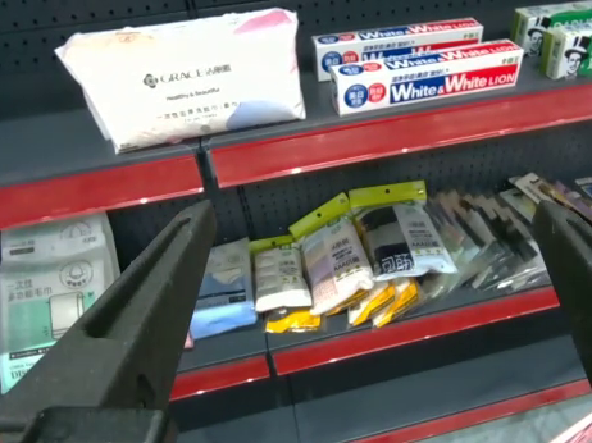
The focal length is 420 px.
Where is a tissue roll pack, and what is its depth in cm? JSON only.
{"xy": [189, 78], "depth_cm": 39.8}
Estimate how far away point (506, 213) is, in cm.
91.3
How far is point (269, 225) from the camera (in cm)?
90.5
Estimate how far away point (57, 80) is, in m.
0.600
